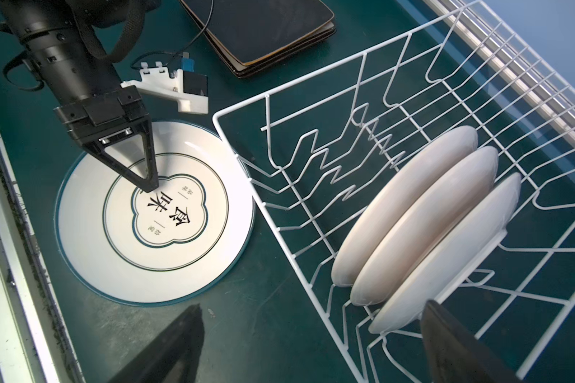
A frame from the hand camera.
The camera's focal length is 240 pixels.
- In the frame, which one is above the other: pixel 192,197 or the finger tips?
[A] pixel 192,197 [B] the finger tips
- A
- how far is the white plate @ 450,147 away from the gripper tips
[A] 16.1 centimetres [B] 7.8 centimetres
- A
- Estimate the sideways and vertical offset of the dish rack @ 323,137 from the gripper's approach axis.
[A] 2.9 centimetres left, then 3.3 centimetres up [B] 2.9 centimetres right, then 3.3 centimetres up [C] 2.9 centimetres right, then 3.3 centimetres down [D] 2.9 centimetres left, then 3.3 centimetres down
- C
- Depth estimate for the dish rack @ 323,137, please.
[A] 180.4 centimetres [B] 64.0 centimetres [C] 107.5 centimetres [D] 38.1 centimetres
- D
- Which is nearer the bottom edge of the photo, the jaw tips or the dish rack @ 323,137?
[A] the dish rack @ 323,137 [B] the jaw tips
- B
